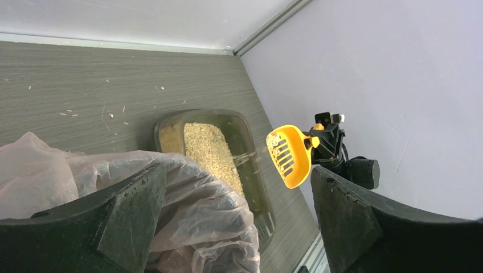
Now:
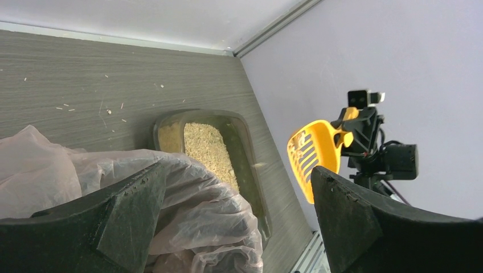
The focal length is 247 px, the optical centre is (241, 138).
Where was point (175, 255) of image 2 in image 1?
[176, 251]
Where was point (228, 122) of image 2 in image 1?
[229, 121]
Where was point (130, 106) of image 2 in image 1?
[132, 108]
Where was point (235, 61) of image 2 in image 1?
[235, 60]
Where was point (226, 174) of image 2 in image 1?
[229, 172]
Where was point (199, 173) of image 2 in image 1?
[194, 171]
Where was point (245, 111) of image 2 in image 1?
[246, 109]
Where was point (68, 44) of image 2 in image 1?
[69, 51]
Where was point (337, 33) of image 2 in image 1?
[336, 27]
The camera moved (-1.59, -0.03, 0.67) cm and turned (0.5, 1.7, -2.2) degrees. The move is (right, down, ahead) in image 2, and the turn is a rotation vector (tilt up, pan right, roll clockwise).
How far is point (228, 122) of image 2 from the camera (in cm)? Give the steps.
In image 1: (229, 121)
Lens distortion: small
With the camera's turn undone = (229, 121) rotated by (-0.5, -1.7, 2.2) degrees = (222, 123)
Shift in x = 222 - 228 = -6 px, too small to triangulate
Depth ≈ 63.6 cm
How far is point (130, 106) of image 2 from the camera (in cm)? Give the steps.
In image 1: (132, 108)
Lens distortion: small
With the camera's turn undone = (132, 108) rotated by (-0.5, -1.7, 2.2) degrees = (124, 105)
Shift in x = 124 - 130 = -6 px, too small to triangulate
Depth ≈ 51.2 cm
